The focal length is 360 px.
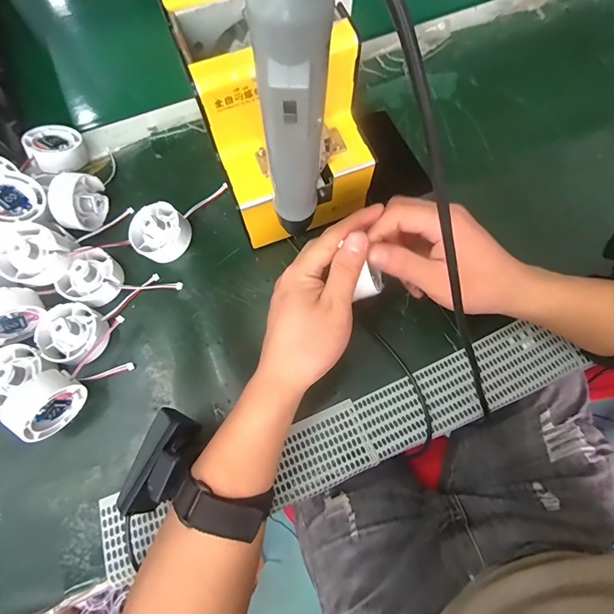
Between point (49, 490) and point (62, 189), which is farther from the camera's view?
point (62, 189)

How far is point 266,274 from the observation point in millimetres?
363

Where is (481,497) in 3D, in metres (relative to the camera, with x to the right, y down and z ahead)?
(0.209, 0.228, 0.435)

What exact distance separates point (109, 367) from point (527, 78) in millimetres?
557

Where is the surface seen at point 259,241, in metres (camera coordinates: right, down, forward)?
(-0.047, -0.066, 0.363)

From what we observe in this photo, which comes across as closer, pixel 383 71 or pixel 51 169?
pixel 51 169

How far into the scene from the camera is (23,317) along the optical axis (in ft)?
1.082

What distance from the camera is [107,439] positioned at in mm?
320

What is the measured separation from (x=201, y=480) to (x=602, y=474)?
45.2cm

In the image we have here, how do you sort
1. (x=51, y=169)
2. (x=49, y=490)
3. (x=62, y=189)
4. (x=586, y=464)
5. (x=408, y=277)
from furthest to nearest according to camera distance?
(x=586, y=464) > (x=51, y=169) > (x=62, y=189) > (x=49, y=490) > (x=408, y=277)

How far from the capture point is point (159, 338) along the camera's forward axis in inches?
13.45

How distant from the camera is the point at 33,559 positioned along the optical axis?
303 millimetres

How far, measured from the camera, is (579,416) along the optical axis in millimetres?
439

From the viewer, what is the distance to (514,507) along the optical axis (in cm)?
41.5

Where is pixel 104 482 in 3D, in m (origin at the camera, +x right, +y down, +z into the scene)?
(-0.172, 0.148, 0.308)

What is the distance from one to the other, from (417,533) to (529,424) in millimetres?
190

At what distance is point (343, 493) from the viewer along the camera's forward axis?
45.2 centimetres

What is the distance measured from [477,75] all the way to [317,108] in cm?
38.0

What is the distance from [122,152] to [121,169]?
0.021m

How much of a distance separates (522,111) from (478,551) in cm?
48.6

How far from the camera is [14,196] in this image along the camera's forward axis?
0.334 metres

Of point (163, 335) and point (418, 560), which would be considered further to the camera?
point (418, 560)

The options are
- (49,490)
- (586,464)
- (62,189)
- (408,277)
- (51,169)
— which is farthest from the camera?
(586,464)
